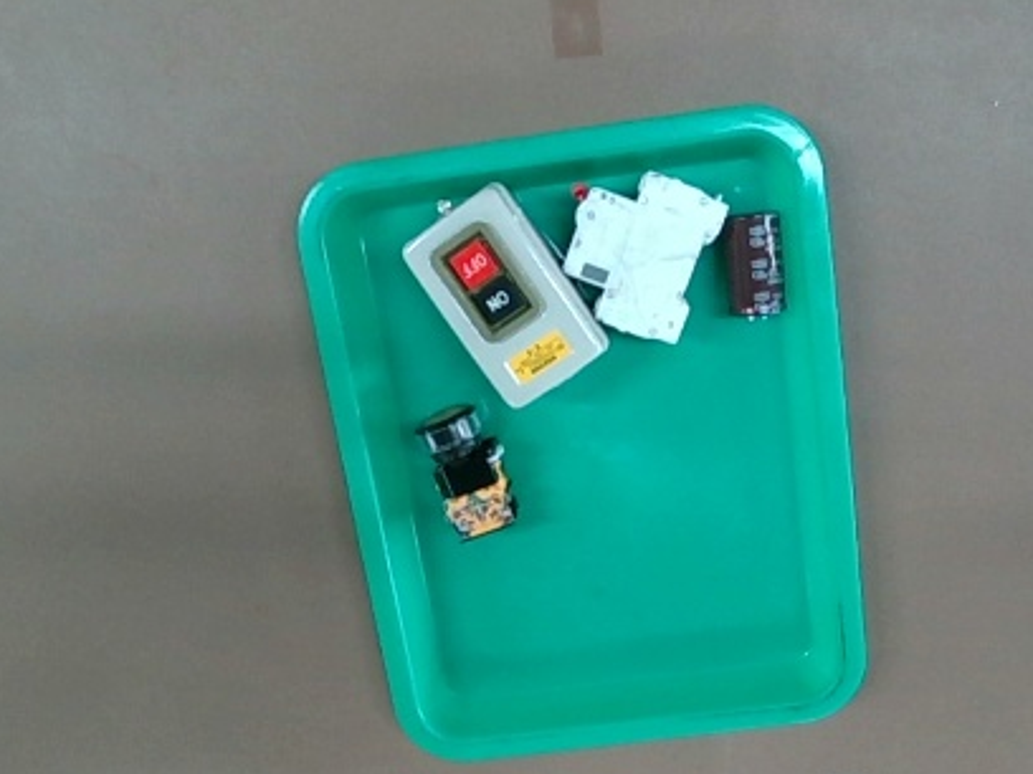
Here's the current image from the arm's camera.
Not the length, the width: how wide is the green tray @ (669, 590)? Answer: 265 mm
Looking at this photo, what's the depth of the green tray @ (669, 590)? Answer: 556 mm
